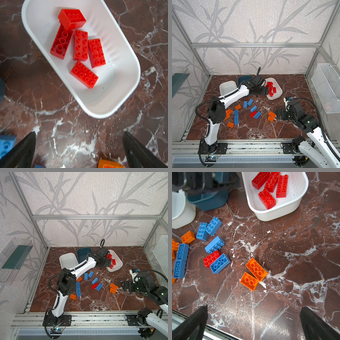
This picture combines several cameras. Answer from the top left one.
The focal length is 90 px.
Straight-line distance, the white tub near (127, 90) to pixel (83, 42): 143 millimeters.
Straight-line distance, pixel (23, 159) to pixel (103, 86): 214 millimeters.
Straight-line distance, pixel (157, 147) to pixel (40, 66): 410 millimeters.
